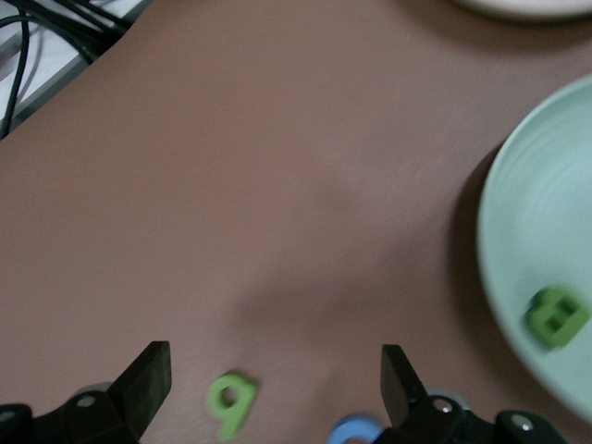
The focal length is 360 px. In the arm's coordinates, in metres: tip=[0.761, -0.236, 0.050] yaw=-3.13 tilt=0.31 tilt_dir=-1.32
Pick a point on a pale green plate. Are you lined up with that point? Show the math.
Pale green plate: pixel (535, 212)
Where the gripper would land: (289, 347)
Gap right in the picture ≈ 0.152 m
Gap up in the picture ≈ 0.076 m
Picture right, in the arm's axes = (cos(yaw), sin(yaw)) = (cos(-3.13), sin(-3.13)) = (-1.000, -0.012)
Picture up, in the arm's axes = (-sin(yaw), cos(yaw)) = (0.012, -1.000)
Move = gap right * picture right + gap up * picture up = 0.152 * (-1.000, -0.012) + 0.076 * (0.012, -1.000) = (-0.151, -0.078) m
New position = tip + move = (0.761, -0.236) + (-0.151, -0.078) = (0.610, -0.314) m
Length of the move = sqrt((-0.151)^2 + (-0.078)^2) = 0.170 m
Lined up (within 0.02 m)? 0.170 >= 0.02, so no
